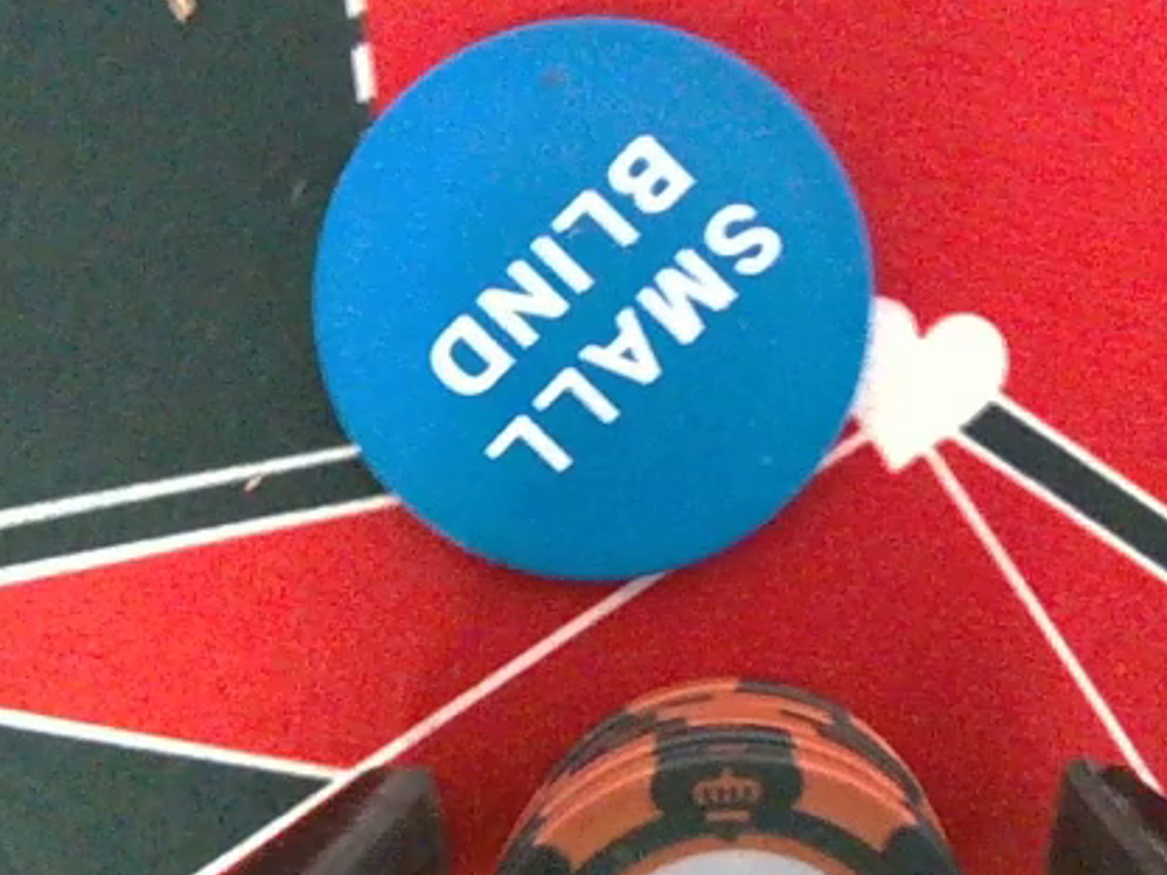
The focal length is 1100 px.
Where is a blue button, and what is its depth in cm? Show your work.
Location: (593, 273)
Opposite edges: (537, 573), (647, 23)
Apparent size = √((647 − 537)² + (573 − 23)²) = 561 px
Actual size ≈ 4.9 cm
Depth = focal length × actual size / apparent size = 1100 × 4.9 / 561 = 9.6 cm
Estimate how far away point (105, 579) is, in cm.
9.6
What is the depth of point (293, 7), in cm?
9.7
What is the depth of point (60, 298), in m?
0.10
